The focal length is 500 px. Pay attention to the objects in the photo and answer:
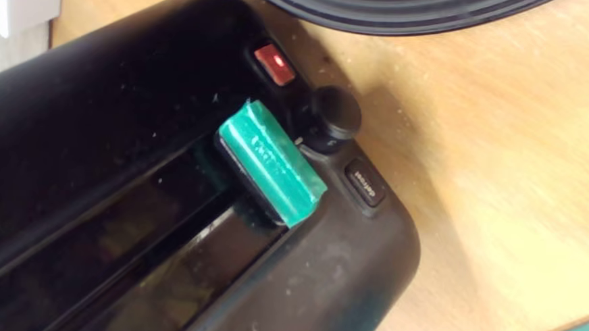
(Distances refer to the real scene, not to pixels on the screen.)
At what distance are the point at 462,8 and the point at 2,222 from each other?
0.215 metres

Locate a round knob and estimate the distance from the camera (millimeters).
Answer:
[333,115], 279 millimeters

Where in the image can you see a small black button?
(364,182)

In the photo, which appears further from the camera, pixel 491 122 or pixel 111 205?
pixel 491 122

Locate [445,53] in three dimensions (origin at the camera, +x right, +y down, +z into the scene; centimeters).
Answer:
(8.2, -6.1, 28.6)

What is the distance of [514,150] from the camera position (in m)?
0.288

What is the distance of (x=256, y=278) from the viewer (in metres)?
0.230

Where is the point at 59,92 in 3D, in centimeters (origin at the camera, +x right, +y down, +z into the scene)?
(-10.2, -3.2, 21.2)

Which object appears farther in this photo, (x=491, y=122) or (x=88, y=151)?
(x=491, y=122)

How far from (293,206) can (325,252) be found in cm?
3.7

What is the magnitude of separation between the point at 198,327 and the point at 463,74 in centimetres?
19.3

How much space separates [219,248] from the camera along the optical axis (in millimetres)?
226

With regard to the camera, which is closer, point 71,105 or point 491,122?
point 71,105

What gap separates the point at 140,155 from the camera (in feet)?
0.722

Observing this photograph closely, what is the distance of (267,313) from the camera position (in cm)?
22.9

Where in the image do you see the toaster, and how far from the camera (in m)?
(36,142), 0.197 m

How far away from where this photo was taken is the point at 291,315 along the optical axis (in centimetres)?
23.8

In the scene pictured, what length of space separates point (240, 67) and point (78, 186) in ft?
0.383

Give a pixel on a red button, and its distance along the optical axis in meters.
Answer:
(275, 63), 0.292 meters

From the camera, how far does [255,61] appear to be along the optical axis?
11.24 inches

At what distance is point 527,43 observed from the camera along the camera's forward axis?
0.258 meters
